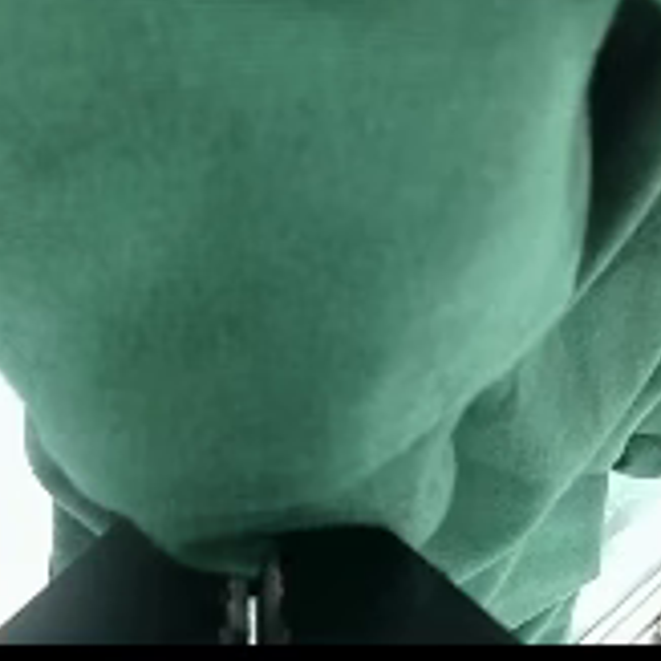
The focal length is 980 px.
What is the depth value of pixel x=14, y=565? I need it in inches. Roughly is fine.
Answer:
~7 inches
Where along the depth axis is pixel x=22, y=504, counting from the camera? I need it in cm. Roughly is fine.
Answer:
~19 centimeters
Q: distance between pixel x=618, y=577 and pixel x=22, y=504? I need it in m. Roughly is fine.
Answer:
~0.37 meters
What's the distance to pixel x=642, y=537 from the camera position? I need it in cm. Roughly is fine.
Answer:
~49 centimeters
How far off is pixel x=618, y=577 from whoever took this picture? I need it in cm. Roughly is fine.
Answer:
~48 centimeters
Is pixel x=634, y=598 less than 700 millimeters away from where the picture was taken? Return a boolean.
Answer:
True
